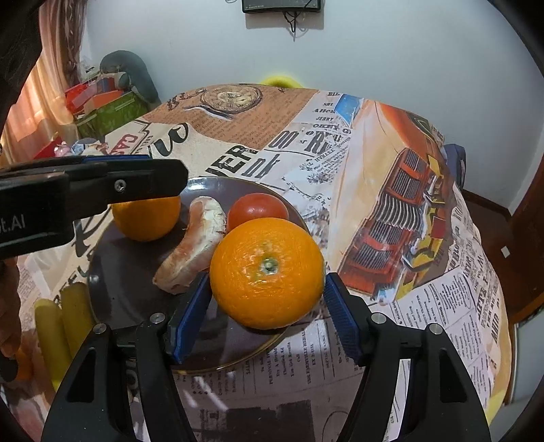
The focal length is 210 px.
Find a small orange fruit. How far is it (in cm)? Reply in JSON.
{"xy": [267, 267], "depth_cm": 9.5}
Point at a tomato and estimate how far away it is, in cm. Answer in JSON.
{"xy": [252, 206], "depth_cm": 14.8}
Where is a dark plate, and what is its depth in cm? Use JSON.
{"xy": [125, 298], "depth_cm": 13.5}
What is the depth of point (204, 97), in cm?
37.3
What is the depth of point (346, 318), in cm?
7.7
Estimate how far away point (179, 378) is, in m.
0.10
